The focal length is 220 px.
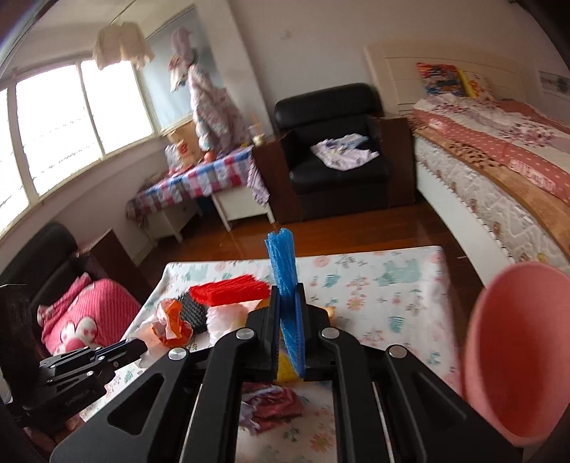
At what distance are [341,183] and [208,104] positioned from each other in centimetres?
112.4

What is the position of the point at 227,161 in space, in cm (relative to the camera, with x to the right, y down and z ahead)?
(-36.8, -45.9, 128.0)

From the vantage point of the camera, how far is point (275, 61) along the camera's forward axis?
1.41 metres

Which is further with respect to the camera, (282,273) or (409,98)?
(409,98)

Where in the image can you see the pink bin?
(517,356)

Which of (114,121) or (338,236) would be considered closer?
(338,236)

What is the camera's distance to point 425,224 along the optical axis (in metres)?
1.03

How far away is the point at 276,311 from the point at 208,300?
15.6 centimetres

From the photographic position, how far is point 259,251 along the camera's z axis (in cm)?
131.6

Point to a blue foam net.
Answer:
[281, 260]

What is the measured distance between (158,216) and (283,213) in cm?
109.5

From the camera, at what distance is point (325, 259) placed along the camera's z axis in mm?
320

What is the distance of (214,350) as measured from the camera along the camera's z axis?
68mm

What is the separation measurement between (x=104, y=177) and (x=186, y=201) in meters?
0.84

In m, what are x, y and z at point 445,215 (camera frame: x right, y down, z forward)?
(0.741, -0.091, 0.821)

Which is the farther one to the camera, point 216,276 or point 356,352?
point 216,276

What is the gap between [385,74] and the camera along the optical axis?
1.22m

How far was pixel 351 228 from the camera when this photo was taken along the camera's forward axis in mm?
1210

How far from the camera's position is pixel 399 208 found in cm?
122.0
